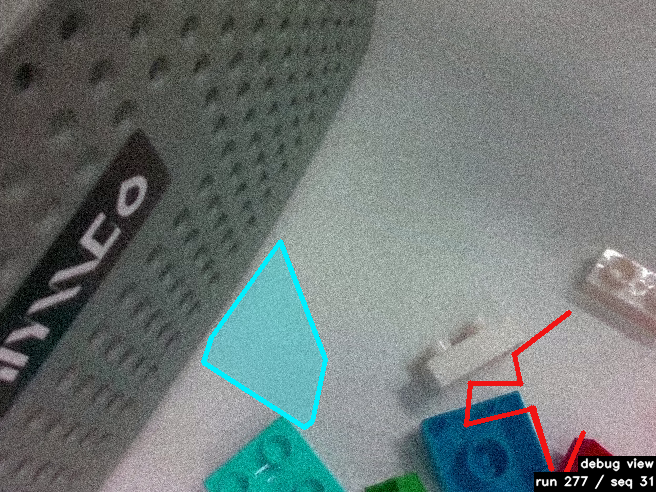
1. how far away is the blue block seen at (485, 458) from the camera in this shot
195 millimetres
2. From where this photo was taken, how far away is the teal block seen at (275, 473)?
191 millimetres
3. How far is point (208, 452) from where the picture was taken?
202 millimetres
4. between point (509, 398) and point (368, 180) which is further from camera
point (368, 180)
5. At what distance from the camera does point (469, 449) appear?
194 millimetres
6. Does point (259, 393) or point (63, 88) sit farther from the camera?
point (259, 393)
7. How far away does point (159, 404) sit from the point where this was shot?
206 millimetres
